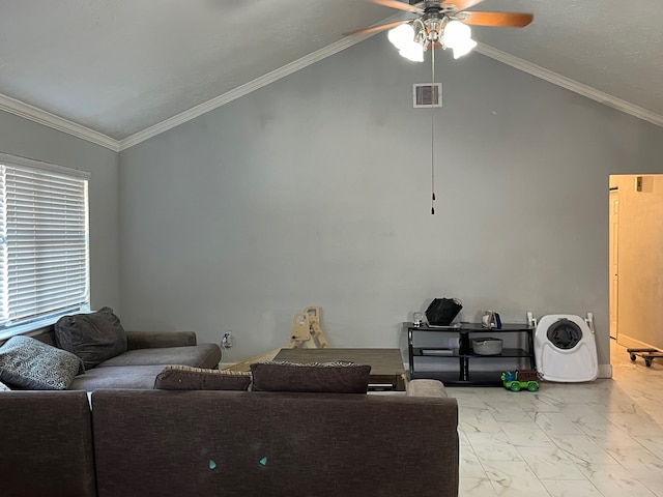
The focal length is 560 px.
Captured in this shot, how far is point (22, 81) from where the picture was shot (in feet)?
12.1

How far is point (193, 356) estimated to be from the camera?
4500mm

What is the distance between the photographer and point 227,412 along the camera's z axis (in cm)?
263

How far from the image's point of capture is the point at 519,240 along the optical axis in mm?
5641

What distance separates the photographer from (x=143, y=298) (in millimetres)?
5816

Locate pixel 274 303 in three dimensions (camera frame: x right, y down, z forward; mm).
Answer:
(-592, 571, 5770)

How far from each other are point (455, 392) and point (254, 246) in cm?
244

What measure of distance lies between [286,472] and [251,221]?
3.49 m

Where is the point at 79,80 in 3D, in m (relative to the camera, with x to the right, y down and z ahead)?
(-1.81, -1.21, 4.01)

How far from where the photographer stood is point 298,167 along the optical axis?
18.9ft

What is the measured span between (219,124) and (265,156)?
582 millimetres

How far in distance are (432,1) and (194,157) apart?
3233 mm

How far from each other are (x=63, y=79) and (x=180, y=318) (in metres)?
2.72

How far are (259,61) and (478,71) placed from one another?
2.19 meters

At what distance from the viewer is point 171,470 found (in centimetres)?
266

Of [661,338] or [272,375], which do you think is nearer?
[272,375]

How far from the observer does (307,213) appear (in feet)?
18.9

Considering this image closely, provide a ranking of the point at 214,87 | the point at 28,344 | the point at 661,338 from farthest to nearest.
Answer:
the point at 661,338
the point at 214,87
the point at 28,344

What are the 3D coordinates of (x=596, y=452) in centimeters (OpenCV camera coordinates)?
(176, 136, 372)

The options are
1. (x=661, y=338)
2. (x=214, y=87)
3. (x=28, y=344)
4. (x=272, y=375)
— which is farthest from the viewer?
(x=661, y=338)

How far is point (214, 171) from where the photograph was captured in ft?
18.9

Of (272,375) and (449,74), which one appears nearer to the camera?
(272,375)

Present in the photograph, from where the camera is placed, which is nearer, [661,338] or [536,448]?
[536,448]
